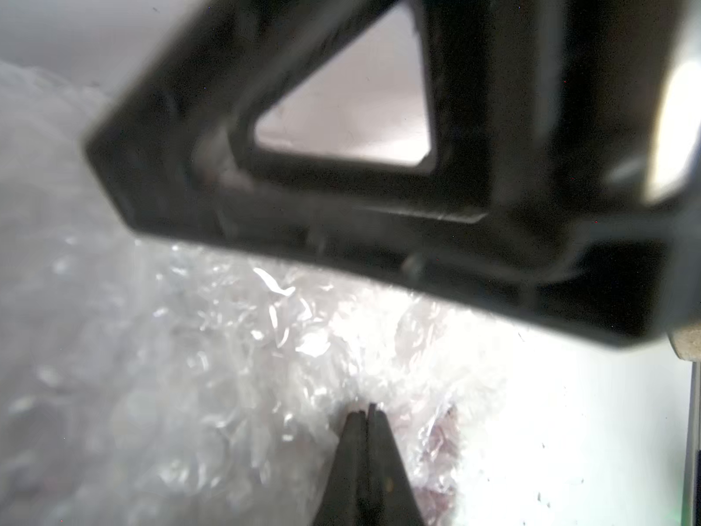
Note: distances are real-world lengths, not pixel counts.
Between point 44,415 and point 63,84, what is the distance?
8.4 cm

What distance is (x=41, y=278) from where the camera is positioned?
0.077 m

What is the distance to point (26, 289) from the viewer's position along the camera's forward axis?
75 mm

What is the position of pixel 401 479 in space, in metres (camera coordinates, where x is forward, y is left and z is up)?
(0.067, -0.012, -0.046)

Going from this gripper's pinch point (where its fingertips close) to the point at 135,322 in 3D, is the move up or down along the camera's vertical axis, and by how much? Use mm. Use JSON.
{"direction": "up", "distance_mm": 34}

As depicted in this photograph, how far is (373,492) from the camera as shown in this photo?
6.9 centimetres

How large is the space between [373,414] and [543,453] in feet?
0.486

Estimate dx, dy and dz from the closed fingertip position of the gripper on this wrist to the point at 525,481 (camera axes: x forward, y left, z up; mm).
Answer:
(61, -91, -63)

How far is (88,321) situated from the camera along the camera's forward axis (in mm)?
79

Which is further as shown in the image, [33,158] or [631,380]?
[631,380]

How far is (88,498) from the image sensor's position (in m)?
0.073

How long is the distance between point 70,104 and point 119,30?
0.103 feet

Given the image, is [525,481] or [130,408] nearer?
[130,408]

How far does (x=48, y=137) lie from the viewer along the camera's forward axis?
0.084m

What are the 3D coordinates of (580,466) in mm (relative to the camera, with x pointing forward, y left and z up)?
(190, -153, -126)

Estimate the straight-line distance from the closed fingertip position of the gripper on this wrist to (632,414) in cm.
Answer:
30.5

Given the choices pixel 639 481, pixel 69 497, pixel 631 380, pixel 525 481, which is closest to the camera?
pixel 69 497

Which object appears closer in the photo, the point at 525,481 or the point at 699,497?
the point at 525,481

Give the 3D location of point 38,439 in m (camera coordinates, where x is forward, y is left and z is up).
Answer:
(0.071, 0.071, -0.038)

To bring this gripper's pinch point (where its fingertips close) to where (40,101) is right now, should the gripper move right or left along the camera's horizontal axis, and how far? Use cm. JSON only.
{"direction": "left", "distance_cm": 9.0}

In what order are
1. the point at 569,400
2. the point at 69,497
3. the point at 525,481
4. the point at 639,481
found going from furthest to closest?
the point at 639,481 → the point at 569,400 → the point at 525,481 → the point at 69,497

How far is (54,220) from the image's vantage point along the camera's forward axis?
80 mm

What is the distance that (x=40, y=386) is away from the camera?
0.240 ft

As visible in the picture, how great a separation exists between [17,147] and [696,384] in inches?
26.54

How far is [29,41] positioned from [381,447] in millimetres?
143

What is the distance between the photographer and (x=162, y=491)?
8.0cm

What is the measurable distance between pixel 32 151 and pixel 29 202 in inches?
0.54
